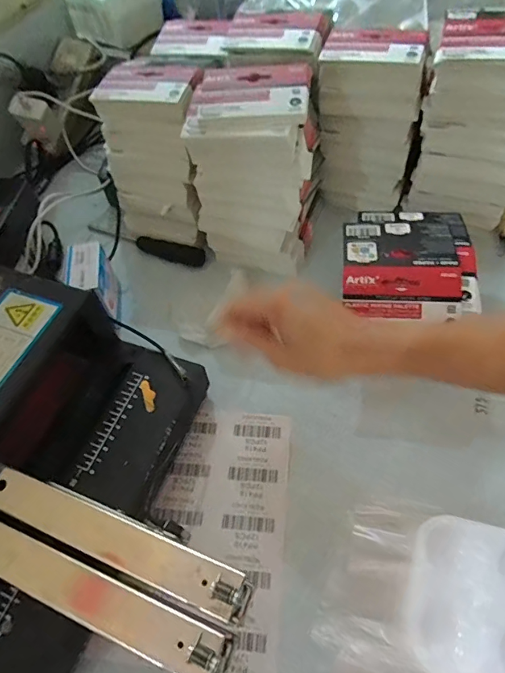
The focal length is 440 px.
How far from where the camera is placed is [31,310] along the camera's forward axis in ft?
1.159

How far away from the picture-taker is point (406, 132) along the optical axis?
472 mm

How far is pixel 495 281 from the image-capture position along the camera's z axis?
481 mm

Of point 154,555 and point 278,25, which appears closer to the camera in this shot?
point 154,555

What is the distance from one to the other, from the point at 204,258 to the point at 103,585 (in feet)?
1.176

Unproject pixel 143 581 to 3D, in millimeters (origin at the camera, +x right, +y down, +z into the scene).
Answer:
(-61, 138, 248)

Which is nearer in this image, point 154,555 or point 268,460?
point 154,555

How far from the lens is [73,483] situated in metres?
0.345

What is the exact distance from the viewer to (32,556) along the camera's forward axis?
0.264 m

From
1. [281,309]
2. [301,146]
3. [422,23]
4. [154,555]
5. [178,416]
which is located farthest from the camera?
[422,23]

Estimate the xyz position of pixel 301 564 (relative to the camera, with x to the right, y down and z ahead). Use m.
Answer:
(0.038, 0.177, 0.342)

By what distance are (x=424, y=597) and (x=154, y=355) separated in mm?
276

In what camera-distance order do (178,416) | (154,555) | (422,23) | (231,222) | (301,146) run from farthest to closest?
(422,23) > (231,222) > (301,146) > (178,416) > (154,555)

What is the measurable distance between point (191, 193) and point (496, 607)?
0.435 metres

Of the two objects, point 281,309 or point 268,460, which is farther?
point 268,460

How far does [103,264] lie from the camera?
0.462 meters

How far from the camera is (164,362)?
39.8 cm

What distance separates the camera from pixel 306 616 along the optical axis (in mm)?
304

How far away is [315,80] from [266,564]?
0.468 m

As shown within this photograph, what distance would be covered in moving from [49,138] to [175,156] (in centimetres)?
28.4

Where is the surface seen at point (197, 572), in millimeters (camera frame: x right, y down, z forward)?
(-31, 132, 247)

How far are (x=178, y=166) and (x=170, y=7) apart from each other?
413 millimetres

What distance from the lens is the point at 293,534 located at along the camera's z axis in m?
0.357
